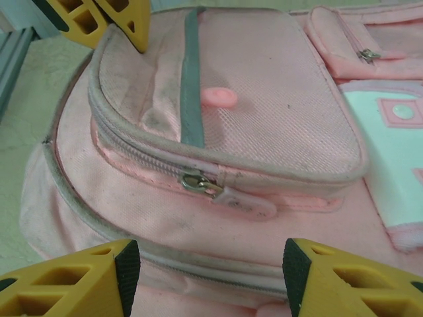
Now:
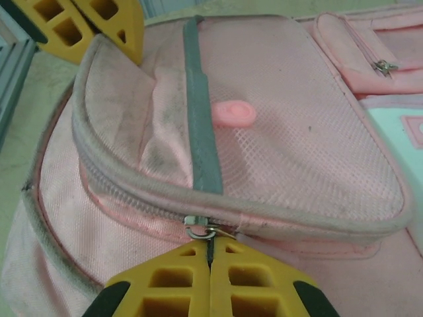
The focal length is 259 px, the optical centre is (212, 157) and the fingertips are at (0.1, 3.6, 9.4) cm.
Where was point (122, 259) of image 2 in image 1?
[121, 200]
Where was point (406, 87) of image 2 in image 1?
[386, 74]
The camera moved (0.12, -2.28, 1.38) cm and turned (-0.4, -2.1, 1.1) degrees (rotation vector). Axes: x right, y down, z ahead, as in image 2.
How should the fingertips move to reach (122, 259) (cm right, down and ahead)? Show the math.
In image 1: (121, 200)
Lens distortion: small
Without the rotation = (121, 200) rotated by (0.4, 2.1, -1.1) degrees = (132, 199)
Parallax in y = 199 - 259 = -60 px
Pixels from centre = 199 - 157 = 42 px
Depth = (focal length * move down - pixels from centre * move ahead) / parallax = (259 * (-2.28) - 42 * 1.38) / (-60) = (-590.52 - 57.96) / (-60) = -648.48 / (-60) = 10.8 cm
Right of the camera = (x - centre x) * depth / focal length = (122 - 212) * 10.8 / 259 = -3.8 cm
Down from the camera = (y - centre y) * depth / focal length = (259 - 157) * 10.8 / 259 = 4.3 cm
Offset = (right, down, depth) - fingertips = (-3.8, 4.3, 10.8) - (0.1, 3.6, 9.4) = (-3.9, 0.7, 1.4) cm
If I closed now, would that point be between the fingertips? maybe
